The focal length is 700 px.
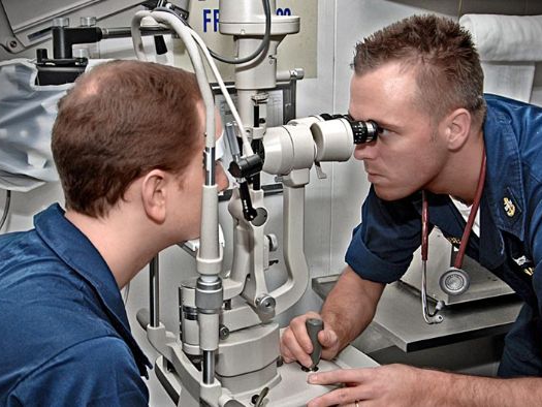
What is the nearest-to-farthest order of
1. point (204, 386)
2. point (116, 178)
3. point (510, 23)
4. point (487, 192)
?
point (116, 178) < point (204, 386) < point (487, 192) < point (510, 23)

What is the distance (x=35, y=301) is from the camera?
33.8 inches

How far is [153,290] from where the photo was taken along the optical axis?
144 centimetres

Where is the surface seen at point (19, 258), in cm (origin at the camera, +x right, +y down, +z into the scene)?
(-35, 8, 95)

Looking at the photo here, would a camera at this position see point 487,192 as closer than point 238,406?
No

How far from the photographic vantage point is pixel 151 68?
103 centimetres

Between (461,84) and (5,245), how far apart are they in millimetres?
897

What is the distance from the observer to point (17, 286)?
2.88 ft

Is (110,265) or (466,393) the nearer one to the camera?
(110,265)

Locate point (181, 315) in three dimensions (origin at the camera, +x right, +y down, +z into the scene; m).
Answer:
(-0.17, 0.21, 1.31)

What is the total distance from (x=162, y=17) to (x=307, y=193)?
1106 mm

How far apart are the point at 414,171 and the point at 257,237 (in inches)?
14.1

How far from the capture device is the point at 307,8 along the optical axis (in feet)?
6.29

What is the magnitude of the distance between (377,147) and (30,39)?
2.58 feet

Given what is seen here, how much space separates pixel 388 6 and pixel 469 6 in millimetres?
290

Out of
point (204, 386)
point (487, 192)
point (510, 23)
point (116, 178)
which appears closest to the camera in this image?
point (116, 178)

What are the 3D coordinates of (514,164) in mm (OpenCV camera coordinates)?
(461, -73, 1349)

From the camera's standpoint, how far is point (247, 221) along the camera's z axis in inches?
51.6

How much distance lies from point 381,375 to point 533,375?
21.6 inches

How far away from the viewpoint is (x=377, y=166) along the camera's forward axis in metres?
1.46

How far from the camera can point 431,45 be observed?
4.54 feet

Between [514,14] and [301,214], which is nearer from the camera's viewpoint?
[301,214]

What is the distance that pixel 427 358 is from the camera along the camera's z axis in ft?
8.03
